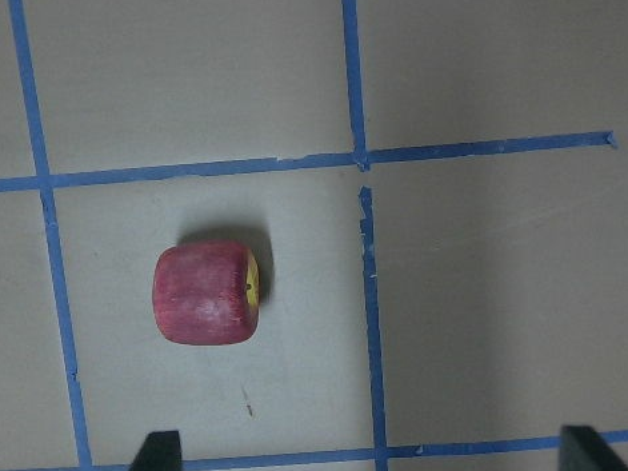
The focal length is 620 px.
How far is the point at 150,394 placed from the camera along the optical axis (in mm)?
499

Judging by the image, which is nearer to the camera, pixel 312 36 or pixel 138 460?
pixel 138 460

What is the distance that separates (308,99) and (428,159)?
99 mm

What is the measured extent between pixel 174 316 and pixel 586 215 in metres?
0.310

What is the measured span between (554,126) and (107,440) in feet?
1.401

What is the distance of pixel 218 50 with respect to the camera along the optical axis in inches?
17.55

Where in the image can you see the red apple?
(204, 294)

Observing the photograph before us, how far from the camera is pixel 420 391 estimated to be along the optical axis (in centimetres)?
49.4

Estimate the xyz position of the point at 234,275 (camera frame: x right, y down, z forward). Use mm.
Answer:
(-54, 27, 418)

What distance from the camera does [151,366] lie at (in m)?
0.495

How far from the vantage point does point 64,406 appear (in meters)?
0.502

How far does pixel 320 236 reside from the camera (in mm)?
472

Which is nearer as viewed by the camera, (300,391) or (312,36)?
(312,36)

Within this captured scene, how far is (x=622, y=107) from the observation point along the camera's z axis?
17.63 inches

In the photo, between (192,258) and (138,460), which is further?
(192,258)

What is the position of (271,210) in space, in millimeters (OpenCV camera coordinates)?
(-32, -19, 469)

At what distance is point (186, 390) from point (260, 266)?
119 millimetres

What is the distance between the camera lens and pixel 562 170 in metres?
0.458
